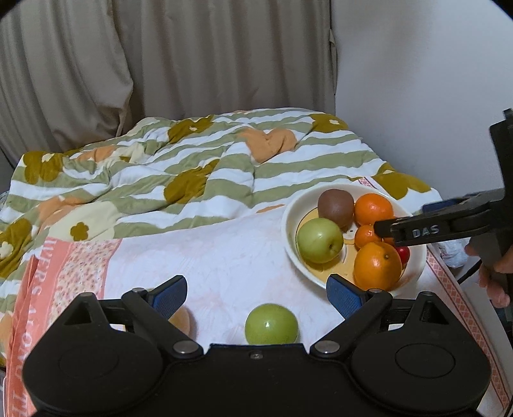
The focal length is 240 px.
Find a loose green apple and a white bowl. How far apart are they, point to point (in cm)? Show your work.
Loose green apple: at (271, 324), depth ≈ 19.9 cm
White bowl: at (289, 221), depth ≈ 31.1 cm
Offset in the image plane ≈ 9.6 cm
Depth offset = 31.1 - 19.9 = 11.2 cm
Total distance = √(offset in the image plane² + depth offset²) = √(9.6² + 11.2²) = 14.8 cm
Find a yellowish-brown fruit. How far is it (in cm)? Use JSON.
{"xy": [183, 321], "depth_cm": 22.3}
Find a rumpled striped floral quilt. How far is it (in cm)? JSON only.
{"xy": [192, 173], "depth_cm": 74.4}
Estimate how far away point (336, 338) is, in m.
0.066
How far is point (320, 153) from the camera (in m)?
0.809
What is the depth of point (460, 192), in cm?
58.2
